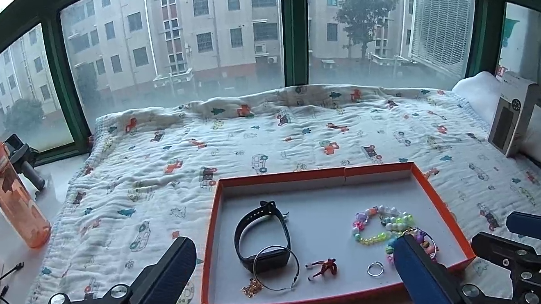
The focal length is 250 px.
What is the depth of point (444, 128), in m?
0.513
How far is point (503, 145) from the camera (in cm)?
42.4
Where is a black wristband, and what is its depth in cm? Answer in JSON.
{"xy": [269, 260], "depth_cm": 25.5}
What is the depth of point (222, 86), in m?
0.575
